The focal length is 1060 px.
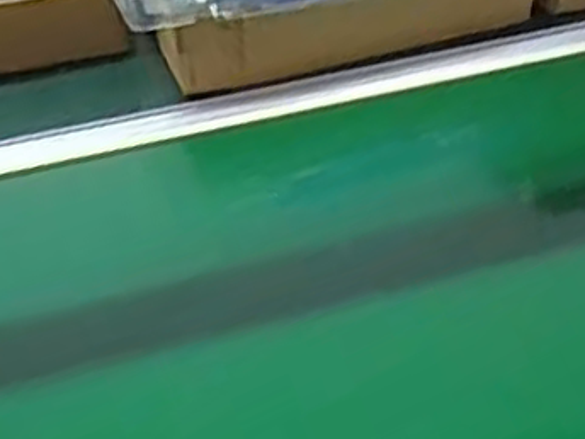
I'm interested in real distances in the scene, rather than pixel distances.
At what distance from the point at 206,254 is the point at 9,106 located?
22.9 centimetres

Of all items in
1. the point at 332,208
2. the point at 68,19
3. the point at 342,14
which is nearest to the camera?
the point at 342,14

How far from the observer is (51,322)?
3.446ft

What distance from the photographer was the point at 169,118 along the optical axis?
884mm

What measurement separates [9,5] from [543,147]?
0.495 metres

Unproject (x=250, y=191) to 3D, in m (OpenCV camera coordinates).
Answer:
(-0.039, -0.027, 1.019)

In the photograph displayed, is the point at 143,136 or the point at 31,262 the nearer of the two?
the point at 143,136

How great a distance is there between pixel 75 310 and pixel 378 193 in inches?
12.33

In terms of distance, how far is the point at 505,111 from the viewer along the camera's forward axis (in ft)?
3.224

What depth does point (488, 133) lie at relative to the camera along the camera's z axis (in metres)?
0.991

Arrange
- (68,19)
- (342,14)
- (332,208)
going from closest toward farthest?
1. (342,14)
2. (68,19)
3. (332,208)

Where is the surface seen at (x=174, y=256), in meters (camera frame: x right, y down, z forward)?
(-0.112, 0.034, 1.037)

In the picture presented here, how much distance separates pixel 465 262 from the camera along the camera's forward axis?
1035 mm

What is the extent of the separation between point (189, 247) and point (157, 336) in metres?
0.103

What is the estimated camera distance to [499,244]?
3.359 feet

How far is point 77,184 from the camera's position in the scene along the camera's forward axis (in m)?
0.983

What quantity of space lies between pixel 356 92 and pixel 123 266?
0.280 metres

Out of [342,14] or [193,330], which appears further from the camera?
[193,330]

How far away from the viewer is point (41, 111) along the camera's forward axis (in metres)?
0.981

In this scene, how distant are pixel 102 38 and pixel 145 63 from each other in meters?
0.048

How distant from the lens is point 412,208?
1025 mm

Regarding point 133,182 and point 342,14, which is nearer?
point 342,14

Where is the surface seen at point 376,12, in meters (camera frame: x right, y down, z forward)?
(0.069, -0.168, 0.855)
